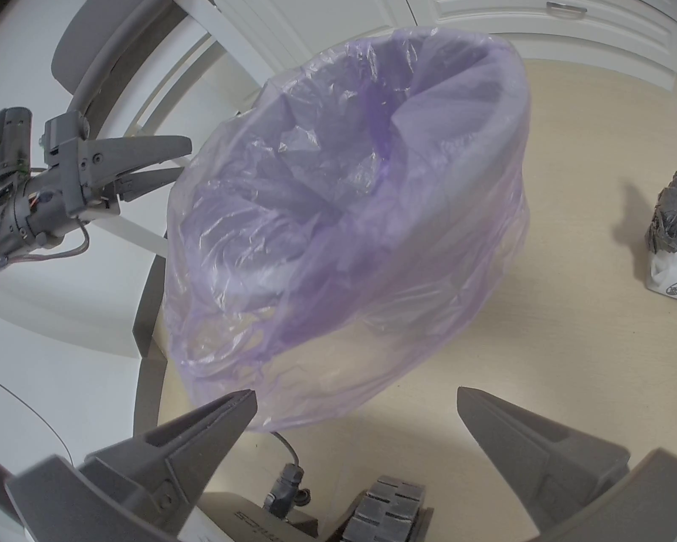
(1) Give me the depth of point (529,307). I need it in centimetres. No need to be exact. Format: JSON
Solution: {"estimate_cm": 20}
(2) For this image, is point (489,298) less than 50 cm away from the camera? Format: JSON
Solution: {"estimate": true}
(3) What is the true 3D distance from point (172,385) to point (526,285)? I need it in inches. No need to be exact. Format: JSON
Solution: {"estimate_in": 34}
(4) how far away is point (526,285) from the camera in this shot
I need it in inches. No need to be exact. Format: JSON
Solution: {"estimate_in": 8}
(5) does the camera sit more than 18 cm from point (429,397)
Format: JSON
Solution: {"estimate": true}
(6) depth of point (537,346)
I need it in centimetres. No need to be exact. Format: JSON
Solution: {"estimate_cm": 18}
